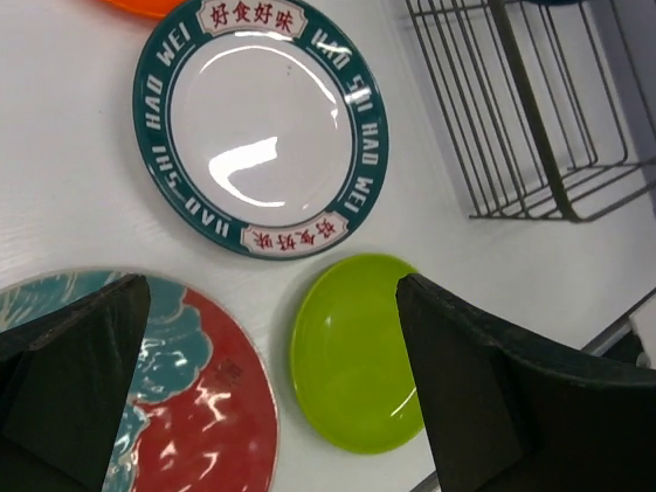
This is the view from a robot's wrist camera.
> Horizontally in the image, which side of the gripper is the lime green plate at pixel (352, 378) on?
right
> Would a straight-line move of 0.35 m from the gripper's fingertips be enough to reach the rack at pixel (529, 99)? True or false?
true
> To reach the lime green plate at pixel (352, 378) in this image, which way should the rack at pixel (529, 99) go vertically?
down
